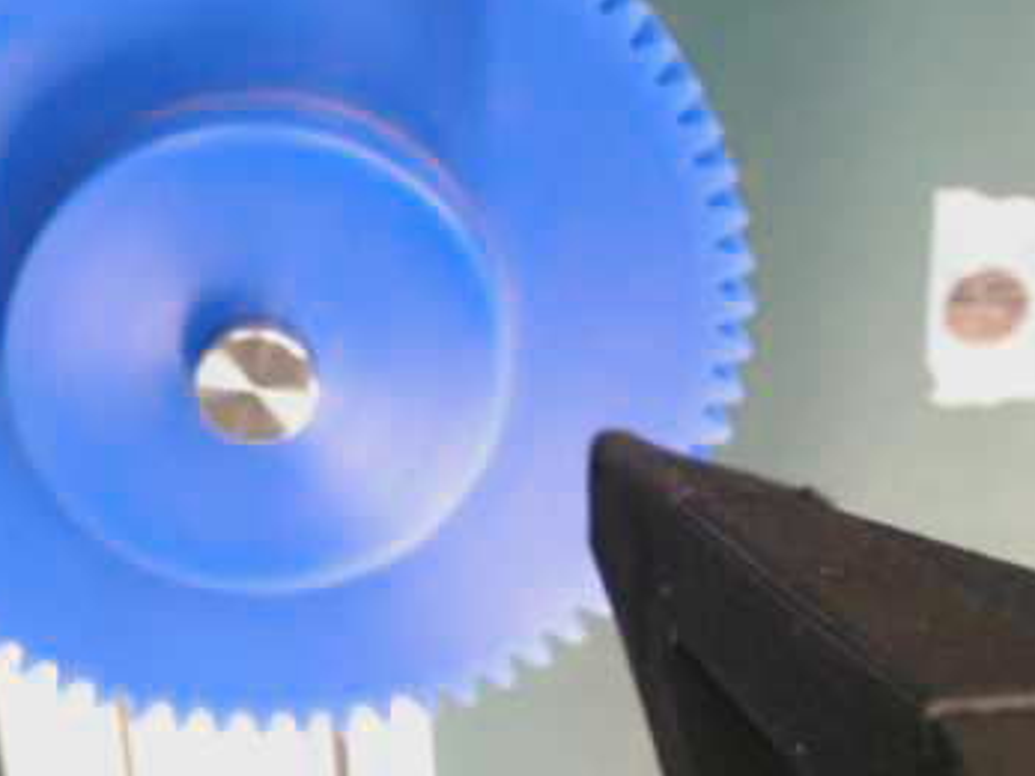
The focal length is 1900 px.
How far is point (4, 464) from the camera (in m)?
0.201
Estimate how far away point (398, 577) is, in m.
0.207
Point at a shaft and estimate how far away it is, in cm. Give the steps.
Pixel: (260, 386)
Opposite edges: (195, 383), (317, 383)
Size in the image = 317 - 195 = 122 px
Physical size ≈ 1.2 cm
Depth = focal length × physical size / size in the image = 1900 × 1.2 / 122 = 18.7 cm
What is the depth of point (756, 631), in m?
0.119
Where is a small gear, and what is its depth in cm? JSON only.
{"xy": [266, 273], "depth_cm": 18.4}
